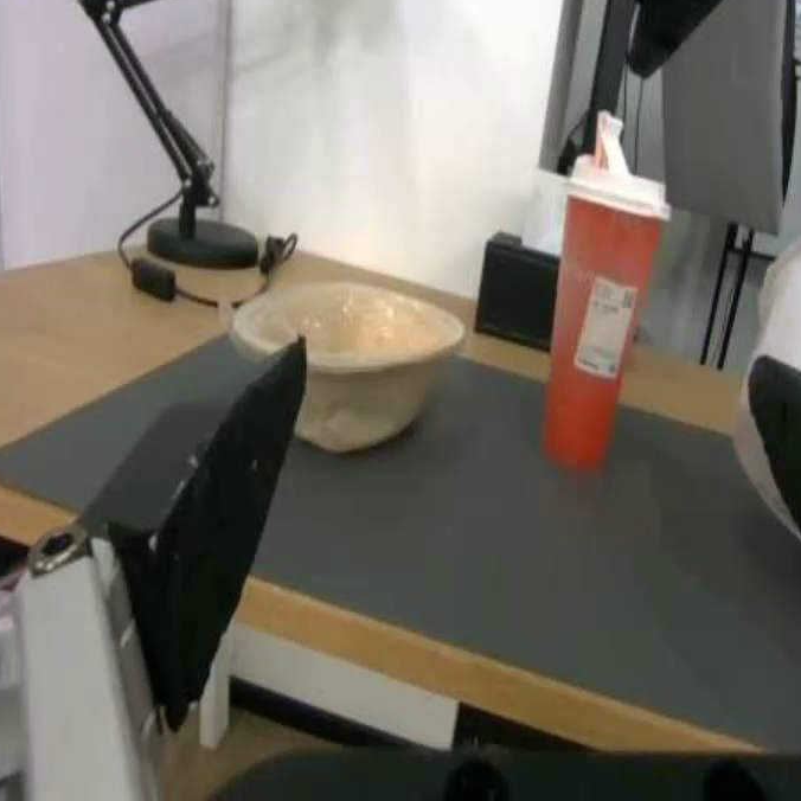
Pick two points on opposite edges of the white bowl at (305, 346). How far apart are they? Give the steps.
Physical size ≈ 14.7 cm
Edge pixels: (233, 316), (427, 397)
Size in pixels = √((427 − 233)² + (397 − 316)²) = 210 px
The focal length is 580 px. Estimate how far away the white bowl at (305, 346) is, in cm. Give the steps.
Distance = focal length × physical size / size in pixels = 580 × 14.7 / 210 = 40.6 cm
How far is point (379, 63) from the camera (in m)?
0.904
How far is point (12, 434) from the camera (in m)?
0.372
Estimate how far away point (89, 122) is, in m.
0.960
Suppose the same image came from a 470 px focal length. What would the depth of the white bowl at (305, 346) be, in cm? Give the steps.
Distance = focal length × physical size / size in pixels = 470 × 14.7 / 210 = 32.9 cm
